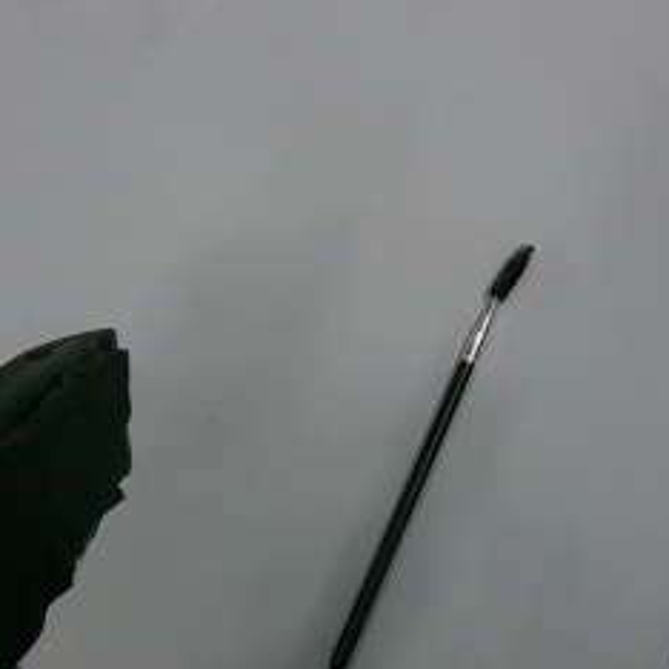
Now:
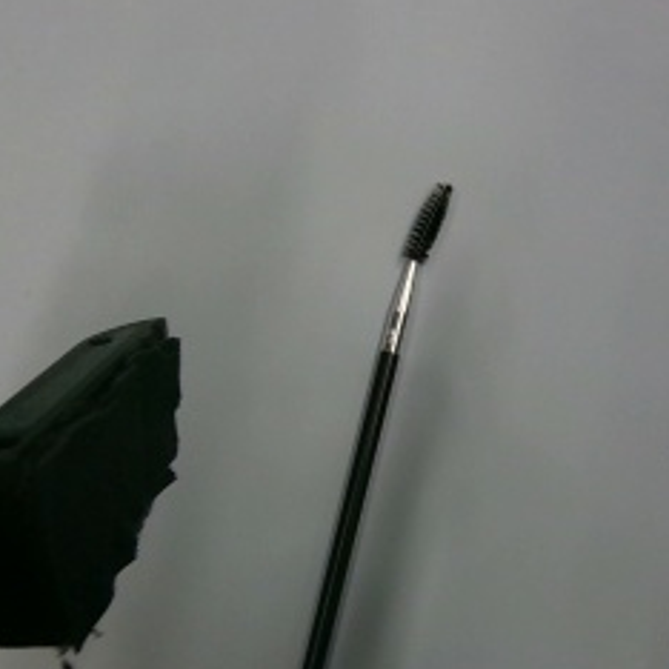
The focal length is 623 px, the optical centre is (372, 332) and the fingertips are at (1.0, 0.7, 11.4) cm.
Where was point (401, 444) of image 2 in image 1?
[467, 439]
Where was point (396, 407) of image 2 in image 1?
[465, 409]
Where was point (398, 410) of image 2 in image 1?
[467, 412]
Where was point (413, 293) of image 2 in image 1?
[492, 321]
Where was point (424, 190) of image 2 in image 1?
[509, 249]
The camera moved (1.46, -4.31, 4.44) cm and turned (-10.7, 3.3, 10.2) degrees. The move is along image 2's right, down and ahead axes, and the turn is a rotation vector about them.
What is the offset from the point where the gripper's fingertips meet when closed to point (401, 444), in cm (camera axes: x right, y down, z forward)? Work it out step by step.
In image 1: (467, 439)
Lens distortion: small
Corrected for the turn = (467, 439) rotated by (10.7, -3.3, -10.2) degrees = (437, 307)
Parallax in y = 307 - 444 = -137 px
Pixels from centre = 307 - 332 = -25 px
Depth = (focal length * move down - pixels from centre * move ahead) / parallax = (623 * (-4.31) - (-25) * 4.44) / (-137) = (-2685.13 - (-111)) / (-137) = -2574.13 / (-137) = 18.8 cm
Right of the camera = (x - centre x) * depth / focal length = (401 - 372) * 18.8 / 623 = 0.9 cm
Down from the camera = (y - centre y) * depth / focal length = (444 - 332) * 18.8 / 623 = 3.4 cm
From the fingertips = (right, down, depth) - fingertips = (0.9, 3.4, 18.8) - (1.0, 0.7, 11.4) = (-0.1, 2.7, 7.4) cm
Between the fingers? no
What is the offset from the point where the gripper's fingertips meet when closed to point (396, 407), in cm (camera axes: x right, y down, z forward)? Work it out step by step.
In image 1: (465, 409)
Lens distortion: small
Corrected for the turn = (465, 409) rotated by (10.7, -3.3, -10.2) degrees = (430, 278)
Parallax in y = 278 - 407 = -129 px
Pixels from centre = 278 - 332 = -54 px
Depth = (focal length * move down - pixels from centre * move ahead) / parallax = (623 * (-4.31) - (-54) * 4.44) / (-129) = (-2685.13 - (-239.76)) / (-129) = -2445.37 / (-129) = 19.0 cm
Right of the camera = (x - centre x) * depth / focal length = (396 - 372) * 19.0 / 623 = 0.7 cm
Down from the camera = (y - centre y) * depth / focal length = (407 - 332) * 19.0 / 623 = 2.3 cm
From the fingertips = (right, down, depth) - fingertips = (0.7, 2.3, 19.0) - (1.0, 0.7, 11.4) = (-0.3, 1.6, 7.6) cm
Between the fingers? no
